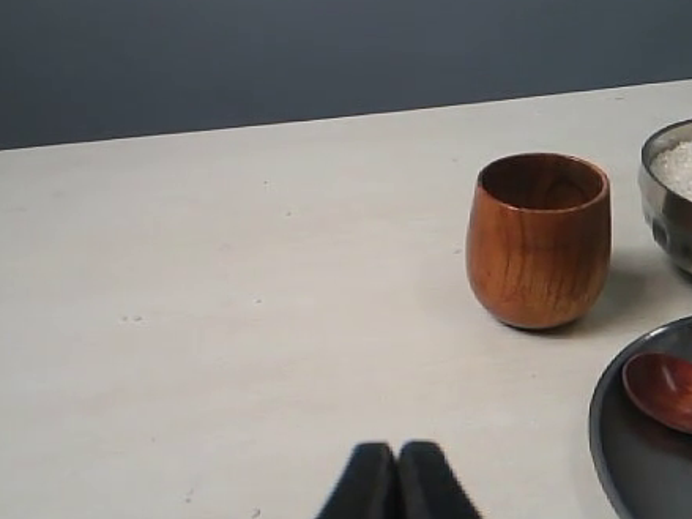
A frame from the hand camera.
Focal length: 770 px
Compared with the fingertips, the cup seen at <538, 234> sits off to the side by 7.0 centimetres to the right.
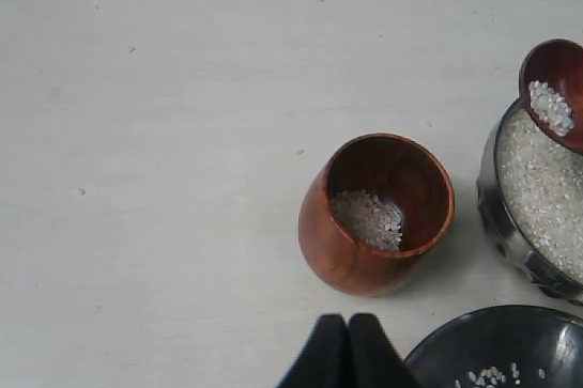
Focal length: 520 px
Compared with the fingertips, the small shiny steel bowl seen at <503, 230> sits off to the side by 8.6 centimetres to the right.
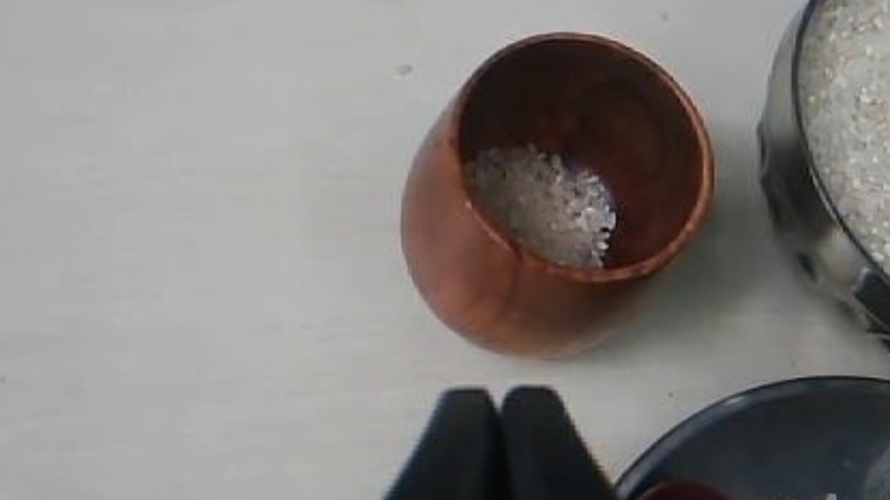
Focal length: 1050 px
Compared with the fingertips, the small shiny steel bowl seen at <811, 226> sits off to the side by 8.6 centimetres to the right.
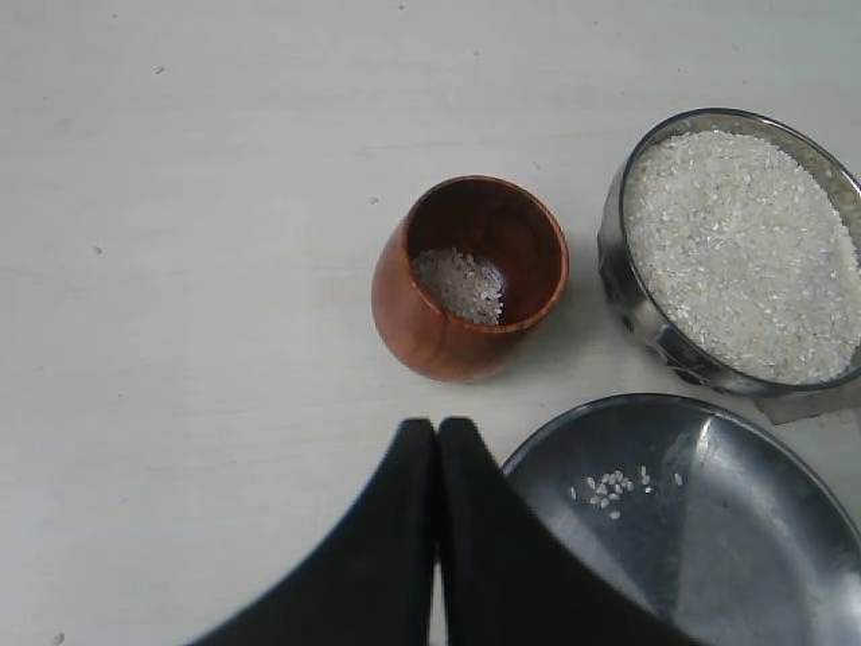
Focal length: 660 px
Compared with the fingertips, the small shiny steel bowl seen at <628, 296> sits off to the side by 8.4 centimetres to the right.
